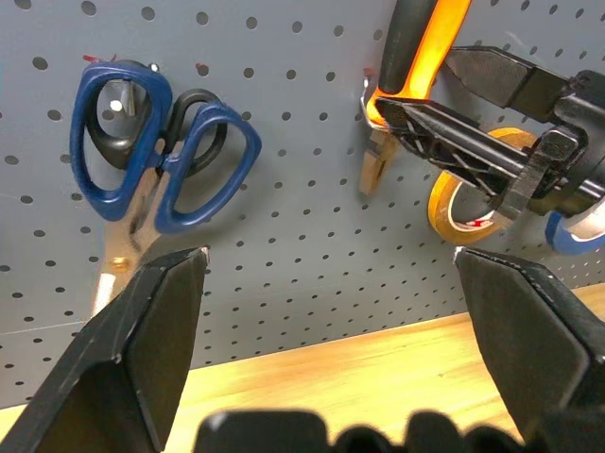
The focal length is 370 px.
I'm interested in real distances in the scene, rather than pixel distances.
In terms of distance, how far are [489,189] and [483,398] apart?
0.270 m

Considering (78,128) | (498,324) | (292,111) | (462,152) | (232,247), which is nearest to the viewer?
(498,324)

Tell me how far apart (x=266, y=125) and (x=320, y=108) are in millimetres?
35

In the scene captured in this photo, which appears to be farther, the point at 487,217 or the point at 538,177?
the point at 487,217

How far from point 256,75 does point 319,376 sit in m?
0.282

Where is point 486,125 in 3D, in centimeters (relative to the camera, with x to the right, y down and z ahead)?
(13.6, -7.6, 27.4)

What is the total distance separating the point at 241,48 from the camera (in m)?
0.194

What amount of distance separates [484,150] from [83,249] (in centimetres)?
24.1

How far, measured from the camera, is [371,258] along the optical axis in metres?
0.333

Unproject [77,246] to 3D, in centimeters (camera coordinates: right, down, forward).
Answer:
(-14.4, 1.2, 23.8)

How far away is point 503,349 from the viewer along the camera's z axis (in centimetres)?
8.3

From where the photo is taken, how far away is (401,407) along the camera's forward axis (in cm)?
34.8

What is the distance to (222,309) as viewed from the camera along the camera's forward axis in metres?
0.319

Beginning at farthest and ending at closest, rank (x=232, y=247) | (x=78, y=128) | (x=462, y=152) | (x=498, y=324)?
(x=232, y=247), (x=462, y=152), (x=78, y=128), (x=498, y=324)

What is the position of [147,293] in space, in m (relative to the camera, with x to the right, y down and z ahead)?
(-0.030, 0.013, 0.073)

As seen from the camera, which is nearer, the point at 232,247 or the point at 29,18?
the point at 29,18

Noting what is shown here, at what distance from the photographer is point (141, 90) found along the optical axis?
18.1cm

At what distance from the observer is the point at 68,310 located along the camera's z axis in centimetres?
27.2

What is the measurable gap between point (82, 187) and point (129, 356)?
0.460 ft

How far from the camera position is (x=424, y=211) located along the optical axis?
314mm

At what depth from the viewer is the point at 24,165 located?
197 mm

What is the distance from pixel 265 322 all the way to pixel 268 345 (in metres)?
0.038

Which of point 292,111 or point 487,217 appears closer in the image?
point 292,111
